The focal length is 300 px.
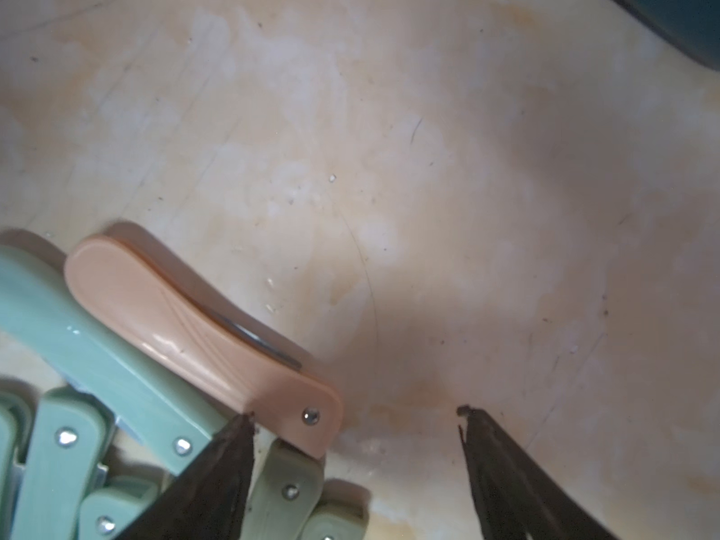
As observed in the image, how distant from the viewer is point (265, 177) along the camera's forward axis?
0.343 ft

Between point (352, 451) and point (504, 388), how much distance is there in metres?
0.062

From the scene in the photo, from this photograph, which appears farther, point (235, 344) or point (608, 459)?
point (608, 459)

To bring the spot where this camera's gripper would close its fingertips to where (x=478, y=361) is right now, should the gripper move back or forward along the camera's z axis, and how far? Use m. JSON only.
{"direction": "forward", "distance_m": 0.019}

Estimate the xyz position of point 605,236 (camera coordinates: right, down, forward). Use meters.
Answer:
(0.092, -0.012, 0.115)

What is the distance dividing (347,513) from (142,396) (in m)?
0.080

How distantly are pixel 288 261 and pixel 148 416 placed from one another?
0.067 meters

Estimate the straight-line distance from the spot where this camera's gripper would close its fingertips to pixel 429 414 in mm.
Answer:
34

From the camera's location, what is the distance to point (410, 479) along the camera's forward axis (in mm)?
116

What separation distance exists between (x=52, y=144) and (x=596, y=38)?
192mm

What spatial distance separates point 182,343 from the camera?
101mm

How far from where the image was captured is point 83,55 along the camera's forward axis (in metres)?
0.097

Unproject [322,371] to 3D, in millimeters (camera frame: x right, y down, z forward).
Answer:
(-14, 35, 111)

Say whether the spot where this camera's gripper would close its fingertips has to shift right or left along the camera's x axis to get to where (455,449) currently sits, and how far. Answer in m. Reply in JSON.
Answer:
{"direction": "right", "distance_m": 0.038}

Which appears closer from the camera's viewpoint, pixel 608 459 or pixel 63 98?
pixel 63 98

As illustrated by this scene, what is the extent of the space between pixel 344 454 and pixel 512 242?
9.6 centimetres

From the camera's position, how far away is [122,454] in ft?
0.359

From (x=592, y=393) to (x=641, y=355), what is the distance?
2.3 centimetres

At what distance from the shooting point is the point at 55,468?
0.099 m

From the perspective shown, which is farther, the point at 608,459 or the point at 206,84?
the point at 608,459

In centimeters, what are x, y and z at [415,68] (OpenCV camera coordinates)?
(1.9, -6.6, 10.6)

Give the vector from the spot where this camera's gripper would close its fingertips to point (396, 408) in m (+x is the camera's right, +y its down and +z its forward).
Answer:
(0.015, -0.002, 0.018)

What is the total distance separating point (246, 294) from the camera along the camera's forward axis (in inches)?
4.23

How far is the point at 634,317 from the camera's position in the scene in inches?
4.66

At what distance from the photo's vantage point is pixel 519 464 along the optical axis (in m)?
0.073
